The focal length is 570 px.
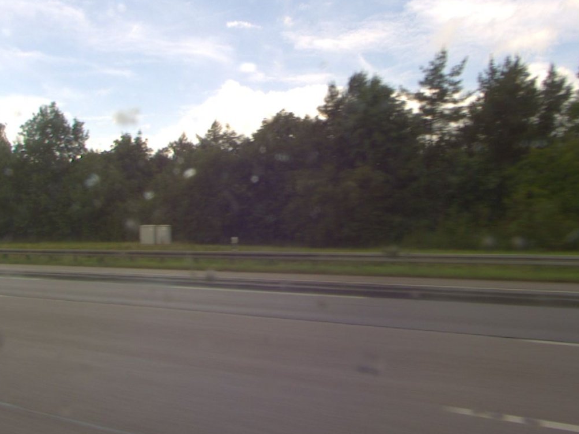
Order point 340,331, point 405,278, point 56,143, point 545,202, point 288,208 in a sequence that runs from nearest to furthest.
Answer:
point 340,331 < point 405,278 < point 545,202 < point 288,208 < point 56,143

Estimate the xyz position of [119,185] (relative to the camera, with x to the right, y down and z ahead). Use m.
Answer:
(-13.86, -2.44, 45.51)

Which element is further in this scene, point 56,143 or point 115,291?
point 56,143

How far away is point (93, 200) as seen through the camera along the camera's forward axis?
140ft

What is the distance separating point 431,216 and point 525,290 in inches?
794

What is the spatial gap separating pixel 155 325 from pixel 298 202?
26.4 m

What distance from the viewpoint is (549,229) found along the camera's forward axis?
28120mm

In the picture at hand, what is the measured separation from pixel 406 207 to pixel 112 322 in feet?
82.9

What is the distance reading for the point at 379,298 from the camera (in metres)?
13.2

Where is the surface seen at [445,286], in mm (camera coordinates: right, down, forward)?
(4378, 1889, 16124)

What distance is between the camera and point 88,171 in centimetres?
4362

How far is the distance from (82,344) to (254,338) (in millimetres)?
2390

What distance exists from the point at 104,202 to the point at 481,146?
27.3 m

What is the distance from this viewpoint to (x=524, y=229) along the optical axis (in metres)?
28.1

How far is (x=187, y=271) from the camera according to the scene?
2205 cm

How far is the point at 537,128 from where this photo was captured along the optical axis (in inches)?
1551

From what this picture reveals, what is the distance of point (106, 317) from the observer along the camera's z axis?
10.1m

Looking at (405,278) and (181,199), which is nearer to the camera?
(405,278)

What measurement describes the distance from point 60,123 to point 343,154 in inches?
1059

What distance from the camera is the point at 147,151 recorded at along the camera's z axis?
5569 cm

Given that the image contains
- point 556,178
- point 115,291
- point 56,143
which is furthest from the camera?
point 56,143

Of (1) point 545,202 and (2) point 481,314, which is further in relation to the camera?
(1) point 545,202

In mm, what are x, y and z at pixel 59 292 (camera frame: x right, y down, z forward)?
(-6027, 1896, 14532)
